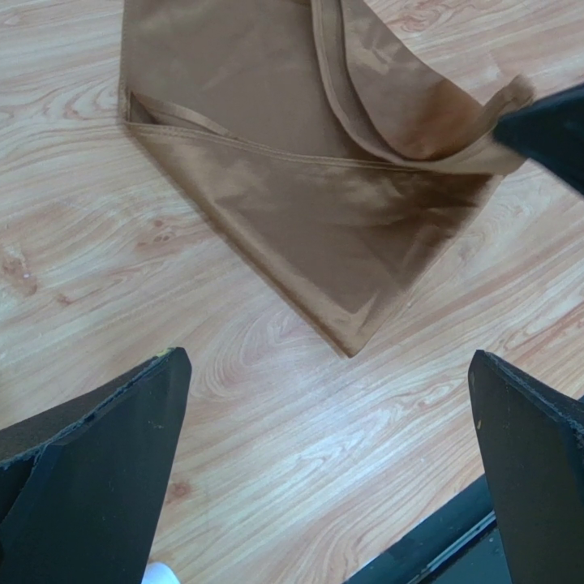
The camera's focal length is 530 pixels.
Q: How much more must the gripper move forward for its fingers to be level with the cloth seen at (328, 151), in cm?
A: 27.2 centimeters
